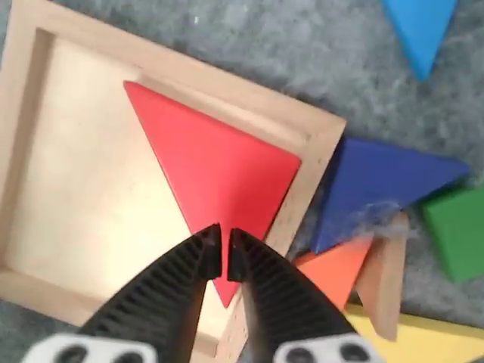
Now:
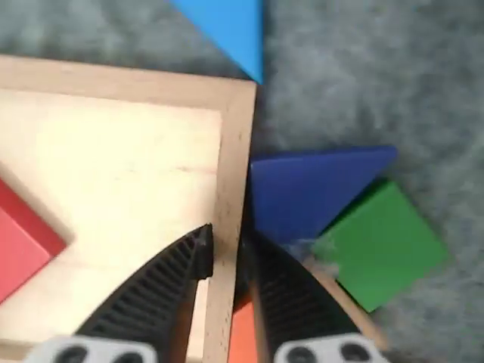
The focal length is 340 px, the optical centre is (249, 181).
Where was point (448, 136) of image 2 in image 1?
out of view
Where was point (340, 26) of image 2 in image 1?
out of view
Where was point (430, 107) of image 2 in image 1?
out of view
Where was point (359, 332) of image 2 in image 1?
on the gripper
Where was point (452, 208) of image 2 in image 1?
out of view
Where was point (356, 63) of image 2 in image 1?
out of view
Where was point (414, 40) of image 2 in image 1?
out of view
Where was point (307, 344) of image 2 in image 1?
on the gripper
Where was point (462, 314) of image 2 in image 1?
out of view
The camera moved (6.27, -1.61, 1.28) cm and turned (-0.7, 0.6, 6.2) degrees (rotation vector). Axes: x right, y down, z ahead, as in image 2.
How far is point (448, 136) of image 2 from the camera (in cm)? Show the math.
Match in image 1: out of view, so can't triangulate
Estimated depth ≈ 11.4 cm
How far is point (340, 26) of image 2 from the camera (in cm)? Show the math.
Match in image 1: out of view, so can't triangulate
Estimated depth ≈ 10.6 cm
